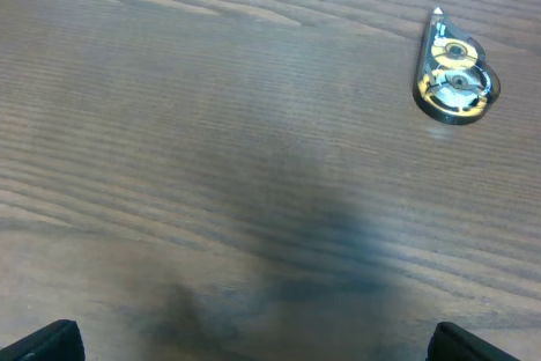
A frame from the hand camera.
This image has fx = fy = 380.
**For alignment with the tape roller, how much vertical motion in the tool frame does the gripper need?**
1.6 inches up.

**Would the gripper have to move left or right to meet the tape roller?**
Right.

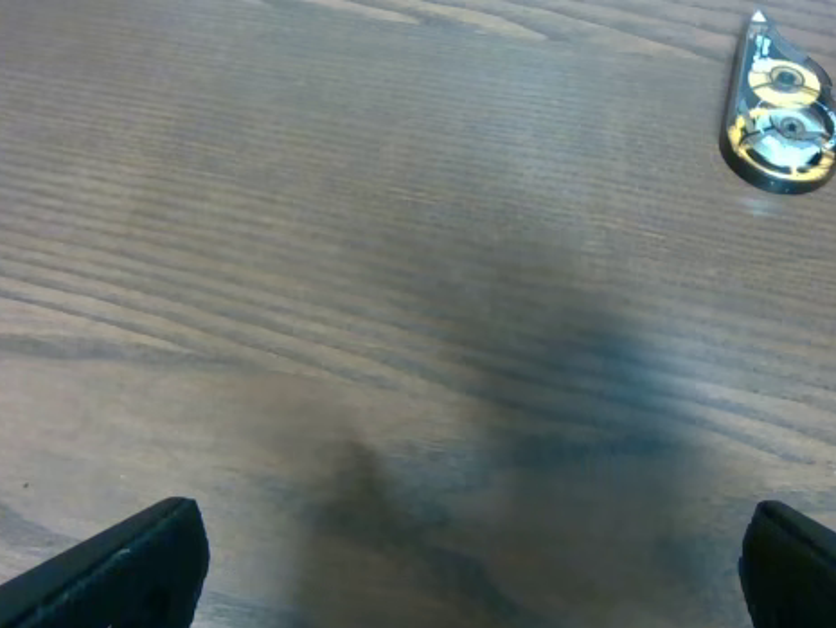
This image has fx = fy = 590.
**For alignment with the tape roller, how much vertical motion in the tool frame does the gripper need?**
1.6 inches up.

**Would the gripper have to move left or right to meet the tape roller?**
Right.

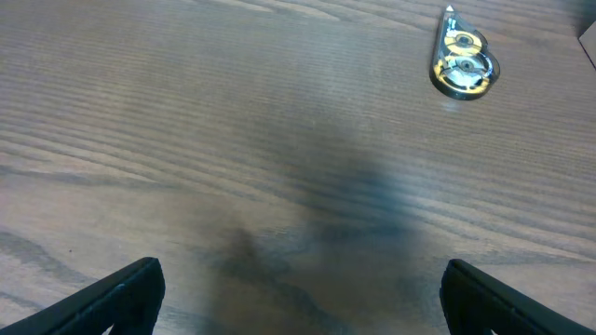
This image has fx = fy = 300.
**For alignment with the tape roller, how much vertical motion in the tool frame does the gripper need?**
1.6 inches up.

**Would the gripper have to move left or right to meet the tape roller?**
Right.

